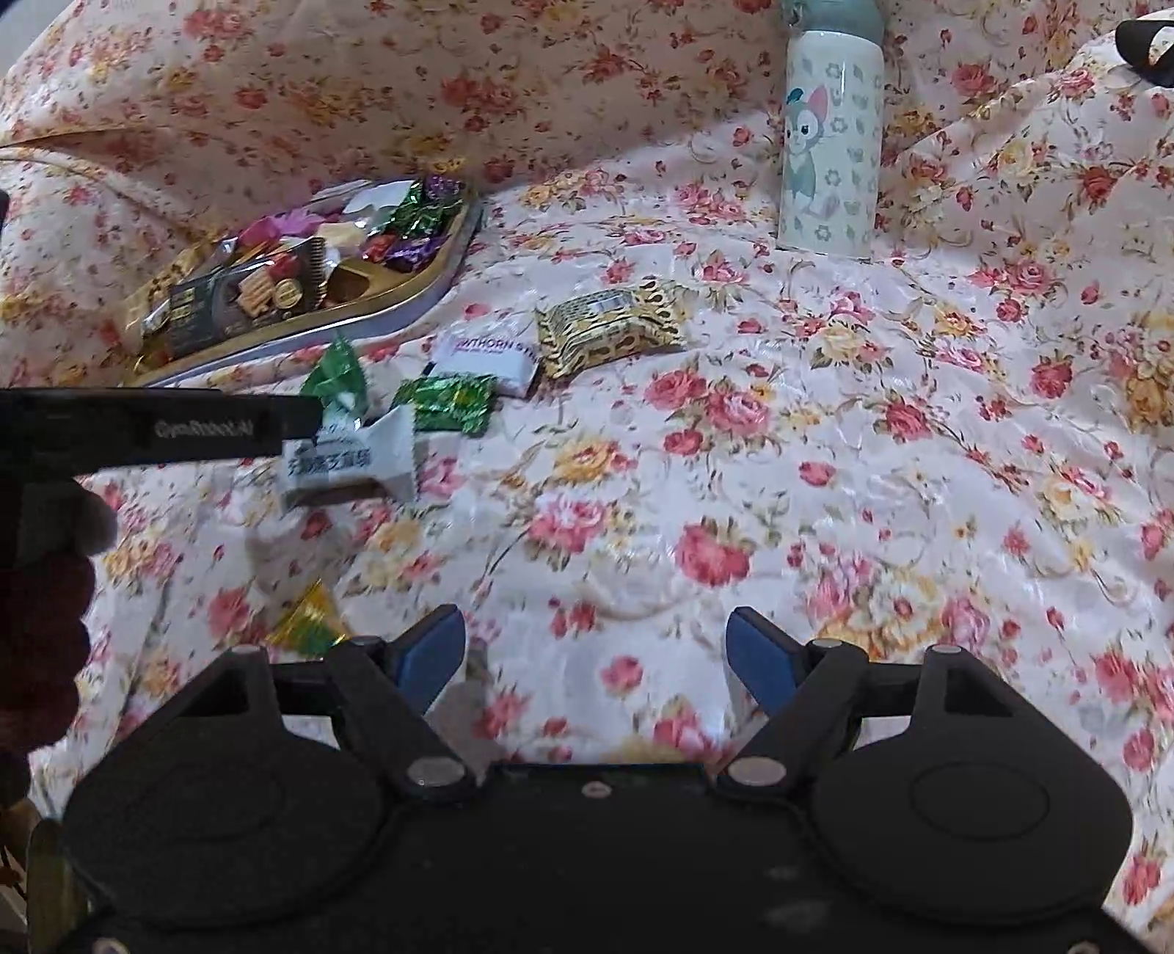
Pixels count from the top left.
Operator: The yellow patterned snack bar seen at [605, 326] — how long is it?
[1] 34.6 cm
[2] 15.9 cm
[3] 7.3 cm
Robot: 3
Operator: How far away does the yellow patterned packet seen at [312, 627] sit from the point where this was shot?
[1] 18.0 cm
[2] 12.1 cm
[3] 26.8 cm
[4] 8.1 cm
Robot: 1
